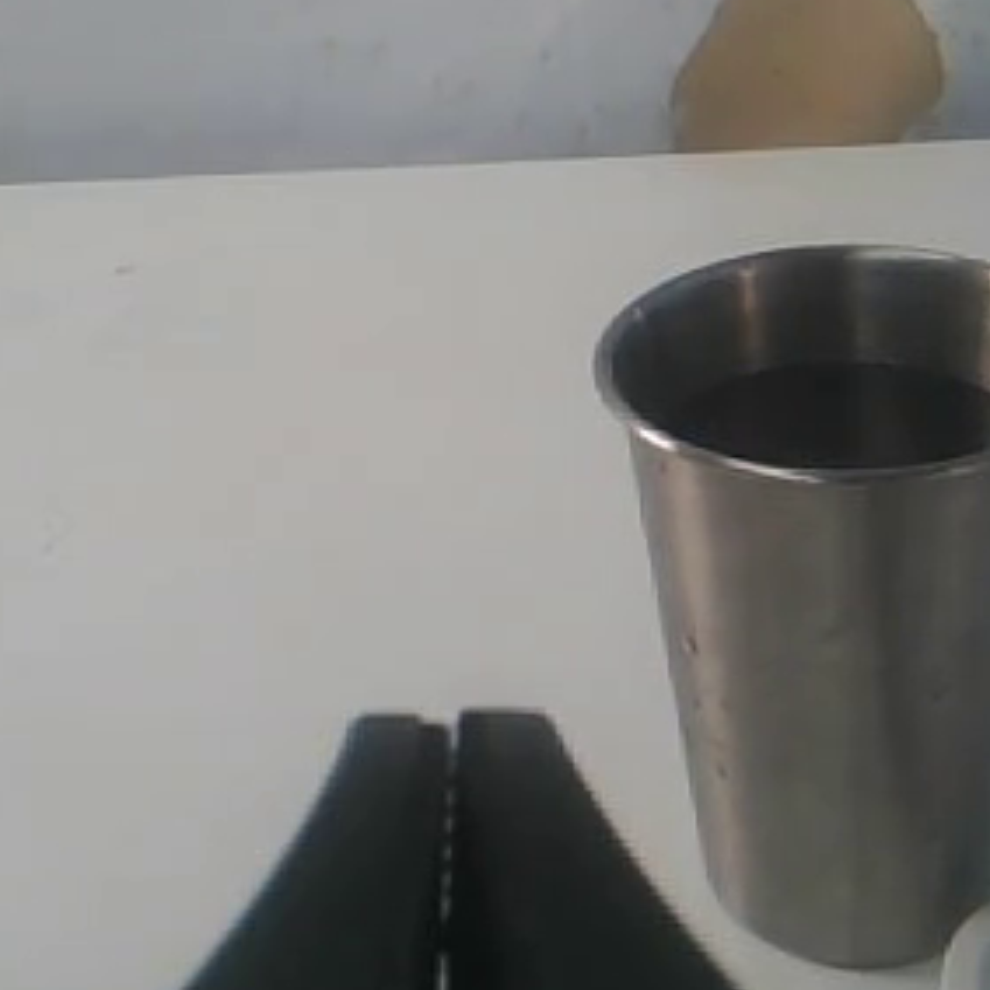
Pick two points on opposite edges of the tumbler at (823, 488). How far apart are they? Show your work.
True span ~ 13.9 cm
Opposite edges: (734, 909), (875, 249)
Span in pixels = sqrt((875 - 734)**2 + (909 - 249)**2) = 675 px
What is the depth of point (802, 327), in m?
0.35
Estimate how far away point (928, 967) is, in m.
0.35
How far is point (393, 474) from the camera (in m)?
0.53
